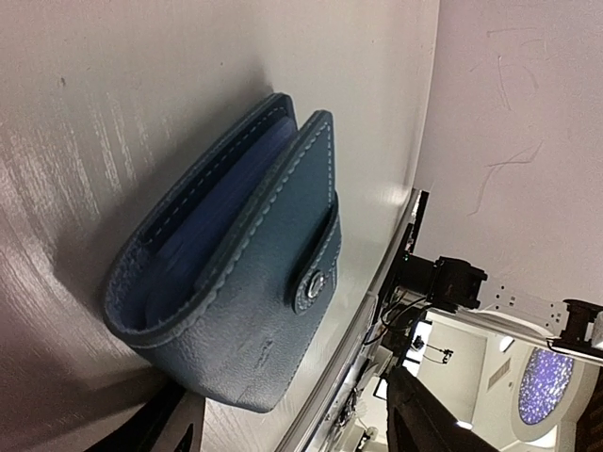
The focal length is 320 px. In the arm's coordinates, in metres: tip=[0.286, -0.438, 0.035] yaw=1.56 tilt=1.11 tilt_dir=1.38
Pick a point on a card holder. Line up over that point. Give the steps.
Card holder: pixel (220, 287)
Going straight down, the gripper lands at: (260, 372)
Gap right in the image ≈ -0.009 m
Gap up in the image ≈ 0.049 m
Image right, in the arm's axes = (cos(yaw), sin(yaw)) = (cos(1.56), sin(1.56)) = (0.011, 1.000)
Image up, in the arm's axes = (-sin(yaw), cos(yaw)) = (-1.000, 0.011)
Move = gap right × image right + gap up × image up = -0.009 × (0.011, 1.000) + 0.049 × (-1.000, 0.011) = (-0.049, -0.008) m
Target = tip + move = (0.286, -0.438) + (-0.049, -0.008) = (0.237, -0.446) m
Distance to move = √((-0.049)² + (-0.008)²) = 0.050 m
Lined up to begin with (within 0.02 m)? 0.050 ≥ 0.02, so no
